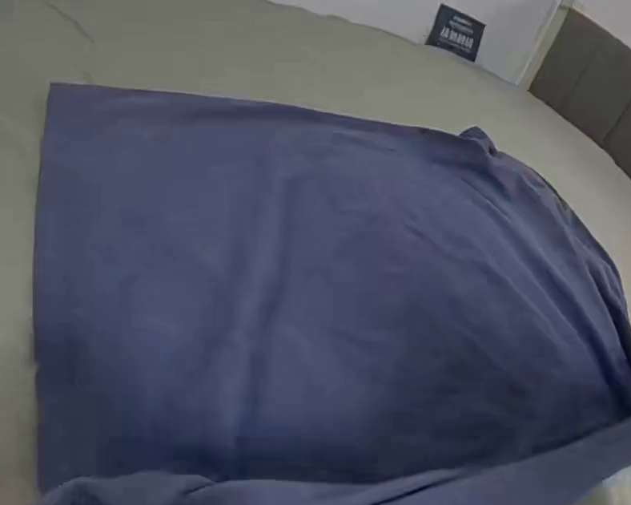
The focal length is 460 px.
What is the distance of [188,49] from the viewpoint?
1.734 feet

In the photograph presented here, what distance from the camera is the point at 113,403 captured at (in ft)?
0.616

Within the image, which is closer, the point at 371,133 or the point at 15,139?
the point at 15,139

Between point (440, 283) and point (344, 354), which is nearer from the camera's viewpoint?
point (344, 354)

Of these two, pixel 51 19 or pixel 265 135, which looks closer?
pixel 265 135

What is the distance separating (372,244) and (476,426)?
0.488ft

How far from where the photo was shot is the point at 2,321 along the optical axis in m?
0.189

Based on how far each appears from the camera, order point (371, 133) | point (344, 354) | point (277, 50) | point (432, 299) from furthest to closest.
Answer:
1. point (277, 50)
2. point (371, 133)
3. point (432, 299)
4. point (344, 354)

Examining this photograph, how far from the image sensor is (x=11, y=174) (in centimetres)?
26.3

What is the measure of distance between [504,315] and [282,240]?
0.614 feet

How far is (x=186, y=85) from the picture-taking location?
0.444 meters

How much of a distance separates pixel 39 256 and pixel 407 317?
0.779ft

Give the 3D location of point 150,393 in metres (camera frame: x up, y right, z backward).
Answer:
(-0.068, -0.077, -0.199)

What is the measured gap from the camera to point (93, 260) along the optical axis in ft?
0.785

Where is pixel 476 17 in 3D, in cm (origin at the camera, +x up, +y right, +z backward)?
(65.4, 49.7, -117.5)

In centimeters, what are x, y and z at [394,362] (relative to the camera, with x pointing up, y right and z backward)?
(-6.4, 5.0, -27.6)

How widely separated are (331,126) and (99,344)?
1.079 feet

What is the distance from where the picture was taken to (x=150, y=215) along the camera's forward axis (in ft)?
0.919

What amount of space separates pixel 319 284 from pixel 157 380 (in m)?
0.129

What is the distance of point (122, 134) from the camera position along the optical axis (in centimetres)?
33.3

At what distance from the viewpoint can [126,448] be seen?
176 mm

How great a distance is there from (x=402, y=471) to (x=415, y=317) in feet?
0.358

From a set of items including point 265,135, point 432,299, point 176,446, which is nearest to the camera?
point 176,446
